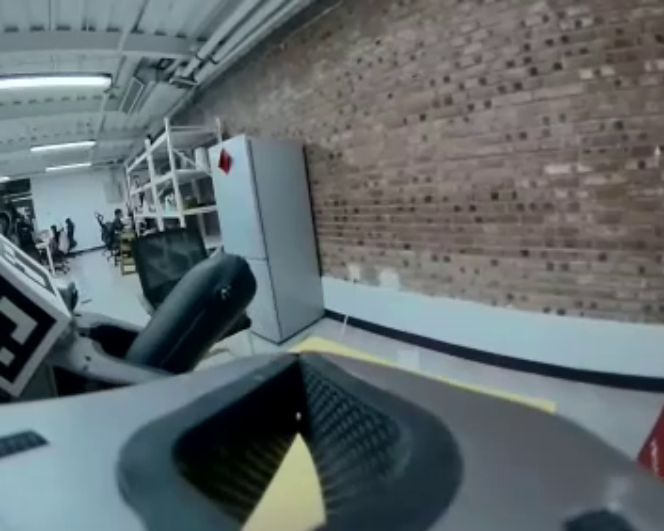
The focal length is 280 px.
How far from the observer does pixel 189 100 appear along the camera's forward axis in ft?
9.918

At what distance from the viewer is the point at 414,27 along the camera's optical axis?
122.7cm

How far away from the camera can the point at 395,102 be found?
1482 millimetres

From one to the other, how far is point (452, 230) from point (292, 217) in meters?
1.073

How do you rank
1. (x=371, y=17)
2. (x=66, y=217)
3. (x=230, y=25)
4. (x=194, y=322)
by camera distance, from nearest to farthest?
(x=194, y=322), (x=371, y=17), (x=230, y=25), (x=66, y=217)

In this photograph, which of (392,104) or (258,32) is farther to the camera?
(258,32)

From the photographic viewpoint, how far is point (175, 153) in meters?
2.424

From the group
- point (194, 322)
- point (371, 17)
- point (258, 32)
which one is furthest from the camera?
point (258, 32)

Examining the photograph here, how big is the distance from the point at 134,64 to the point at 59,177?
3.030 metres

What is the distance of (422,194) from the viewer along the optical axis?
159.5cm

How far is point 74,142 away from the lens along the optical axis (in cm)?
326.1

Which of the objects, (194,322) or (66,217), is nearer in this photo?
(194,322)

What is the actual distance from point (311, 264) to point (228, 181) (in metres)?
0.888

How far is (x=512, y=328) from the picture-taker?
149.8 centimetres

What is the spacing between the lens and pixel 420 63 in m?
1.300

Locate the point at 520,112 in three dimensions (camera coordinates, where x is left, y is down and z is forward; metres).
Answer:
(-0.924, -0.685, 1.112)

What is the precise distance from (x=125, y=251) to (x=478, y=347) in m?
5.042

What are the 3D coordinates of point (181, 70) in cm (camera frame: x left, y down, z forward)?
(154.6, -196.6, 222.6)

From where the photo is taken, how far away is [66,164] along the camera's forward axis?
11.374ft

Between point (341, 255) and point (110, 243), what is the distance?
4.540m

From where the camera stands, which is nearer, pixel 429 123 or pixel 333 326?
pixel 429 123

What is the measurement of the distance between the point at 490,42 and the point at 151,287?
227.8 centimetres

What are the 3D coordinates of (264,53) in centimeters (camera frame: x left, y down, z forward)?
(56.7, -182.2, 197.8)
